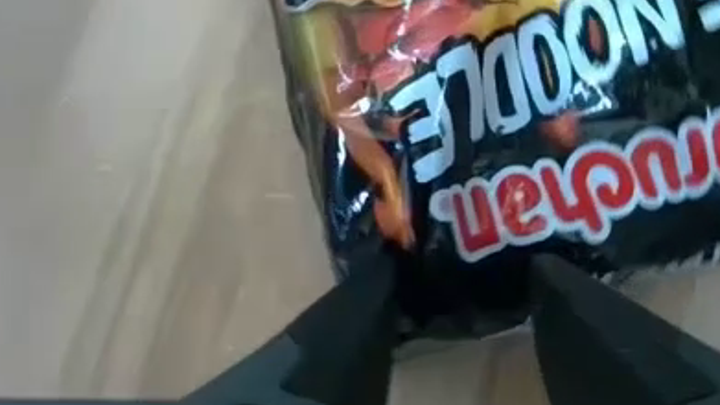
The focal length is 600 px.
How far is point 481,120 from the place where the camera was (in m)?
0.11

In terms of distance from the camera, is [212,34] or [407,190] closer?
[407,190]

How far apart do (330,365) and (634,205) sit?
0.07 m

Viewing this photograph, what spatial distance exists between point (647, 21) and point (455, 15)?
0.124ft

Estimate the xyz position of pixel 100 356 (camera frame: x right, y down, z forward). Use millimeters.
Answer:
(-54, 32, 133)

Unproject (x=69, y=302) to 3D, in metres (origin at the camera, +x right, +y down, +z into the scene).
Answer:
(-0.062, 0.021, 0.135)

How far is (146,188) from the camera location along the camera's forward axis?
0.455 ft

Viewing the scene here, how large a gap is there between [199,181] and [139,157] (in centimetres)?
1.5

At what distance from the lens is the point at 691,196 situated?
107mm

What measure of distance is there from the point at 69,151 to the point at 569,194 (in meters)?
0.11

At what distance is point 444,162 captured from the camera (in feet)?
0.35

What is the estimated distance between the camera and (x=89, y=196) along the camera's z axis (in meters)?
0.14

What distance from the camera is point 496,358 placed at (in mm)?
132

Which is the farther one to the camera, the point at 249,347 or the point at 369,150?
the point at 249,347

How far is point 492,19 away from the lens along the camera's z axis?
109 mm

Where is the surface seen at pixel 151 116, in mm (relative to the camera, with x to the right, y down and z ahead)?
(-47, -20, 141)

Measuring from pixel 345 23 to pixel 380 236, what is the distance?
0.133ft

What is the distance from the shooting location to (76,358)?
0.13m

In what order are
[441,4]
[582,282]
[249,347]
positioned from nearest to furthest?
[582,282]
[441,4]
[249,347]

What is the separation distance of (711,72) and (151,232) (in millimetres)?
122

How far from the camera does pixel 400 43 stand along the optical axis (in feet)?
0.36

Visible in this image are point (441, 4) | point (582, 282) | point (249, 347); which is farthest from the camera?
point (249, 347)

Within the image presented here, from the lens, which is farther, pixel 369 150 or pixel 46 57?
pixel 46 57
